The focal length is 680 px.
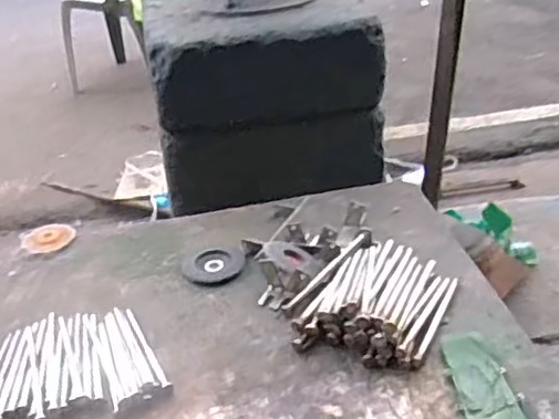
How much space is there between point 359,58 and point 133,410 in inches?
28.13

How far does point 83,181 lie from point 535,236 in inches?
57.63

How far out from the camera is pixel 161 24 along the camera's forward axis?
1203 mm

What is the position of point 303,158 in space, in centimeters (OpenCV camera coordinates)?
(4.1, -9.2, 128.6)

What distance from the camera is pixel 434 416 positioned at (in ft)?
2.513

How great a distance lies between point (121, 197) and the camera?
7.415 ft

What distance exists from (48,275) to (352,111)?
60.2 centimetres

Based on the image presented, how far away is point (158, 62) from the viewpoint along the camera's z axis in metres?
1.142

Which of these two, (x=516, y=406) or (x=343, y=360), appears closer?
(x=516, y=406)

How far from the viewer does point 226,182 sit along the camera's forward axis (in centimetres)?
126.3

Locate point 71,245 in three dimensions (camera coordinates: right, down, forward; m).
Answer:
(-0.348, 0.061, 1.112)

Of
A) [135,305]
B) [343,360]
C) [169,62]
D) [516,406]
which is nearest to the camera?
[516,406]

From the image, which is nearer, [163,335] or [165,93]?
[163,335]

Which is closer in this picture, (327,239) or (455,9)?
(327,239)

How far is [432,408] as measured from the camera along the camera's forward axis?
0.776 metres

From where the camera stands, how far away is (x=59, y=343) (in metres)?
0.875

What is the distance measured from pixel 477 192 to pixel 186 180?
4.337 ft

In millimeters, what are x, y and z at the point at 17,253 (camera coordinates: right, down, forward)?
(-441, 74, 1107)

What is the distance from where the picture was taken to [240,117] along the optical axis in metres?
1.227

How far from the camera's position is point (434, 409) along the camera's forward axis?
77.5cm

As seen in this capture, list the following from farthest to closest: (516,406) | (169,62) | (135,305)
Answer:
(169,62)
(135,305)
(516,406)

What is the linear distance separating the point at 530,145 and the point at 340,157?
4.398 ft

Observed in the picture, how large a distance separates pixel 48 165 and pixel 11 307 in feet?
5.618
